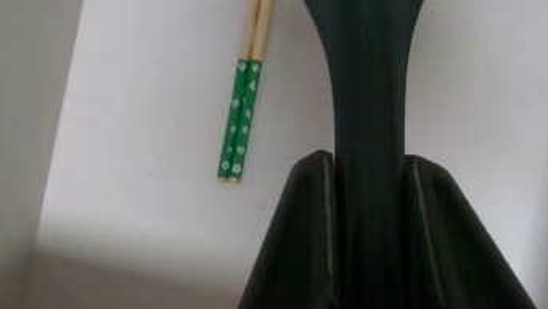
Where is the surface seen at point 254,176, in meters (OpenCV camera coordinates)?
(-0.011, 0.014, 0.341)

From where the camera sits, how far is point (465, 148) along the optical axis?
32.6 cm

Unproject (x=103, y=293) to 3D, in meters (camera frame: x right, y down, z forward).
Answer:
(-0.112, 0.093, 0.356)

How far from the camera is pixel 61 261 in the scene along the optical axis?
0.360 meters

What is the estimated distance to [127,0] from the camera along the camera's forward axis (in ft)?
1.137

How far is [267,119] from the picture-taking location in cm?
33.8

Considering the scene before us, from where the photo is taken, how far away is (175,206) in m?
0.350

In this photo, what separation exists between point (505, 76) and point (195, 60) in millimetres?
198

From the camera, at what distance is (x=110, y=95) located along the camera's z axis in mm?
351

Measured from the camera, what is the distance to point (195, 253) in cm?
34.8

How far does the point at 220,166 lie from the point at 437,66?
152 mm

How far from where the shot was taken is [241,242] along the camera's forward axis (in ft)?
1.126

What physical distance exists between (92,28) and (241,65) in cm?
9.8

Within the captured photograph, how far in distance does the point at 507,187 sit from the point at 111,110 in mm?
259

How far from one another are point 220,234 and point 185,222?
2.4cm

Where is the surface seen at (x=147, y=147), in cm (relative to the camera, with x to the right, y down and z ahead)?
(-8.1, -0.4, 35.0)

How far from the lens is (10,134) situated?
31.0 centimetres

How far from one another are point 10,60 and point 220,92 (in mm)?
116
